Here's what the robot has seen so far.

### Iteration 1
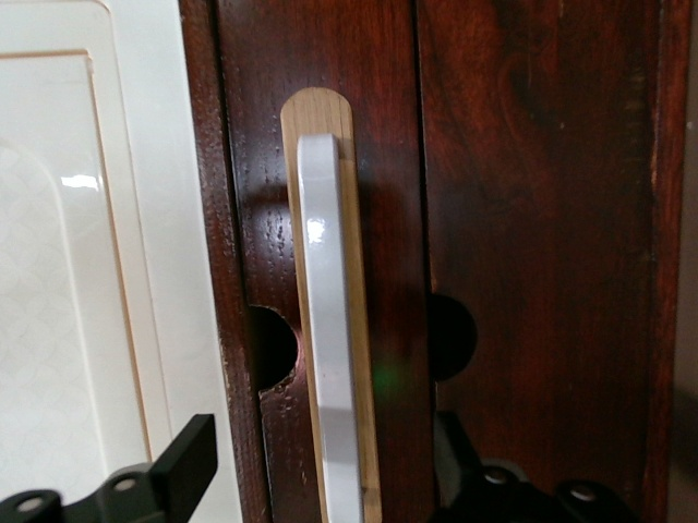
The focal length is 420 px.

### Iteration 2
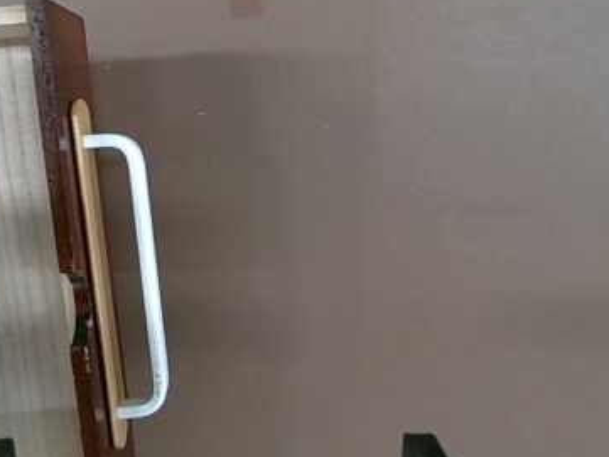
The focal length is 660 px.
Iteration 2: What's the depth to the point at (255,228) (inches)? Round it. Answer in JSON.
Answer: {"estimate_in": 21}
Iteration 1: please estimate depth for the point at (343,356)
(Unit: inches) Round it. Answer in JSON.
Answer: {"estimate_in": 6}
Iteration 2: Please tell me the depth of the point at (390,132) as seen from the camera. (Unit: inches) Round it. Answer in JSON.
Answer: {"estimate_in": 20}
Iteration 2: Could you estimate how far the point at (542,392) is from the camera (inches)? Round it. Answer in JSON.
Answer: {"estimate_in": 22}
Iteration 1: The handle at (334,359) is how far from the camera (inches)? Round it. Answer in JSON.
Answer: {"estimate_in": 6}
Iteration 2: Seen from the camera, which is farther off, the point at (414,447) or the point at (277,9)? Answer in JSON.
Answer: {"estimate": "point at (277,9)"}
